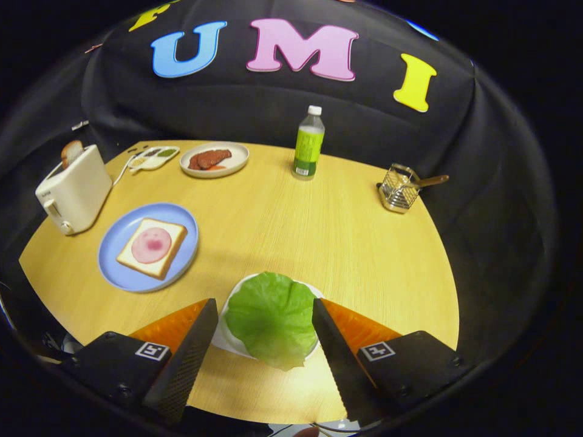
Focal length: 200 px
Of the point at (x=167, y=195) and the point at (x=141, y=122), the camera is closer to the point at (x=167, y=195).
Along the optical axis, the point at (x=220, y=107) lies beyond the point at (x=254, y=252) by 26.3 cm.
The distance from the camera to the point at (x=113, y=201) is 37.1 cm.
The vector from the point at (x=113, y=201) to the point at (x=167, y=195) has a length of 17.5 cm.
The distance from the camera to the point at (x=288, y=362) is 17.6 cm.
